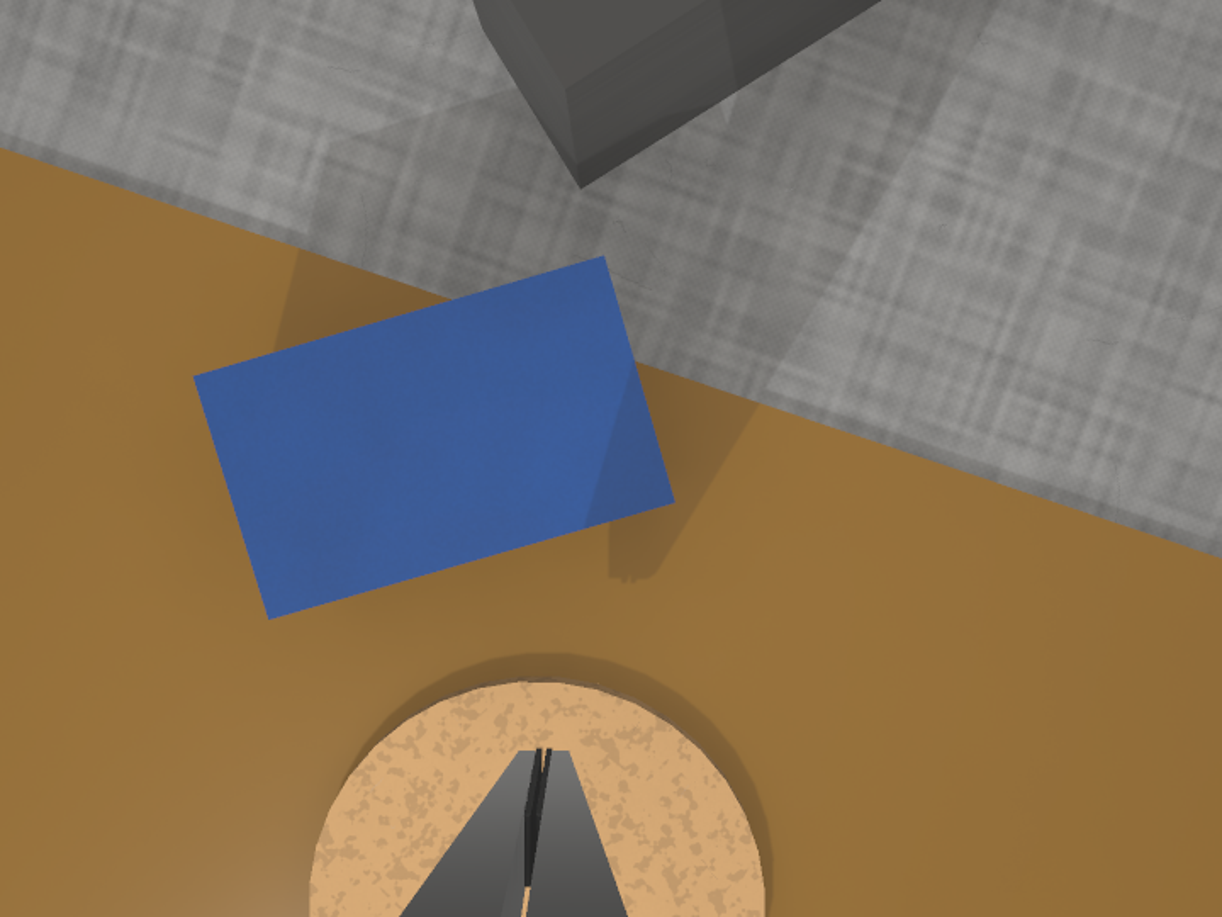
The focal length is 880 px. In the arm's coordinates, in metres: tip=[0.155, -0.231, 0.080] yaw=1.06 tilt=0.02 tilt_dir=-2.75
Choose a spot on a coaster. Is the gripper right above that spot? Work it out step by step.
Coaster: pixel (625, 775)
Where the gripper would land: (553, 731)
Offset right in the picture: about 0.014 m
Offset up in the picture: about -0.009 m
Picture right, in the arm's axes = (cos(yaw), sin(yaw)) = (cos(1.06), sin(1.06)) = (0.489, 0.872)
Picture up, in the arm's axes = (-sin(yaw), cos(yaw)) = (-0.872, 0.489)
Move = offset right * picture right + offset up * picture up = 0.014 * (0.489, 0.872) + (-0.009) * (-0.872, 0.489) = (0.015, 0.008) m
Goal = tip + move = (0.155, -0.231) + (0.015, 0.008) = (0.170, -0.223) m
Length of the move = sqrt(0.015^2 + 0.008^2) = 0.017 m
Lined up (within 0.02 m)? 0.017 < 0.02, so yes
